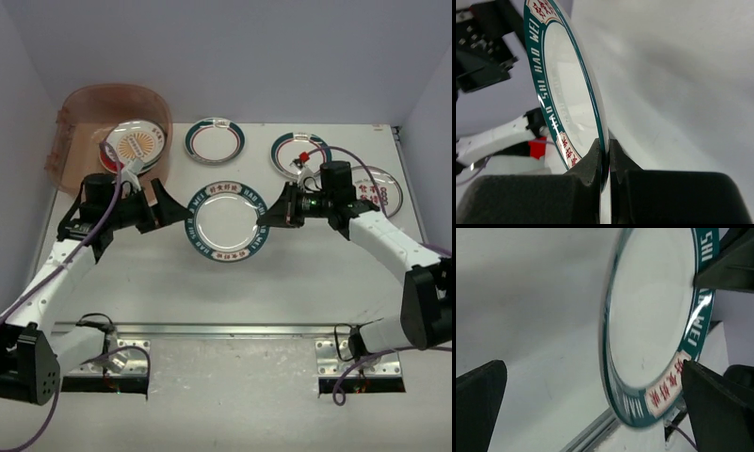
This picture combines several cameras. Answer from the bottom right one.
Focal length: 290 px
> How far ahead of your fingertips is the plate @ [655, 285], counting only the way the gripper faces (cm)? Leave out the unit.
9.7
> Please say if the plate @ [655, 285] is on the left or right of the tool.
right
